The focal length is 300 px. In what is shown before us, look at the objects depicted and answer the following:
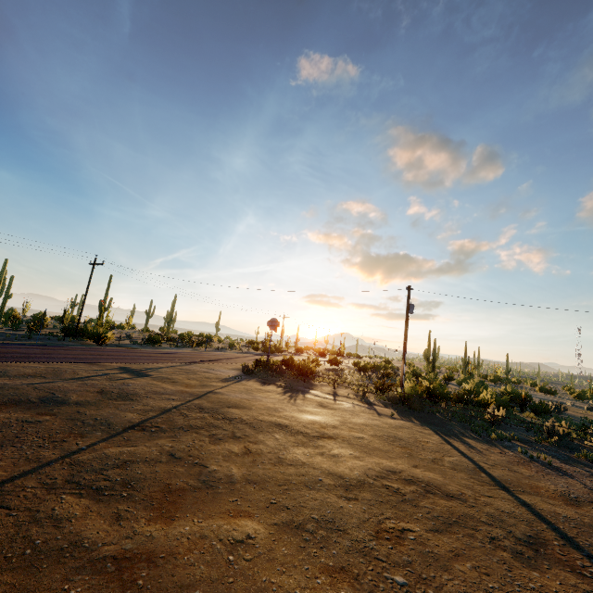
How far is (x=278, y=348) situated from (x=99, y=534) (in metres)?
54.1

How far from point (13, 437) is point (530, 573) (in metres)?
10.8

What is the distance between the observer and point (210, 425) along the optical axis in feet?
32.1

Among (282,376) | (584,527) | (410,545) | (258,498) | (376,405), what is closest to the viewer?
(410,545)

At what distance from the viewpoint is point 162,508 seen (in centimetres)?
523

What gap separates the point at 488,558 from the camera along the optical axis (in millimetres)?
5105

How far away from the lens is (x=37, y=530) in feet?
14.0

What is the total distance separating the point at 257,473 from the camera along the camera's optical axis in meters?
6.97

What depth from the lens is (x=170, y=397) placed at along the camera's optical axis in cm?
1226

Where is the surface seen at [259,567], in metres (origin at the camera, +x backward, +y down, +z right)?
(-4.20, 3.84, -0.52)

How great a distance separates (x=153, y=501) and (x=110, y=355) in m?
19.1

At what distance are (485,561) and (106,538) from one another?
19.9ft

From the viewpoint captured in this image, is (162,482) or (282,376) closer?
(162,482)

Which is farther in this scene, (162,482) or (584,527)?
(584,527)

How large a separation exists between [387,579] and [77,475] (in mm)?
5840

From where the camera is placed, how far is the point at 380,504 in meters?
6.38

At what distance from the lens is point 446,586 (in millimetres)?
4344

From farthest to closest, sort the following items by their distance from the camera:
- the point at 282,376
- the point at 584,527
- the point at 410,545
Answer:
the point at 282,376
the point at 584,527
the point at 410,545

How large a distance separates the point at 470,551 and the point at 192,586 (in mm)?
4671

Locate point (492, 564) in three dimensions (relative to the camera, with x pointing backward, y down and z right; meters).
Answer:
(-4.94, 4.47, 3.27)

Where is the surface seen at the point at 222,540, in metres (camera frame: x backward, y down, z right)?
(-4.61, 3.79, -1.14)

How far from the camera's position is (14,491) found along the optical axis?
16.6 ft

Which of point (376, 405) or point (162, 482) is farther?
point (376, 405)
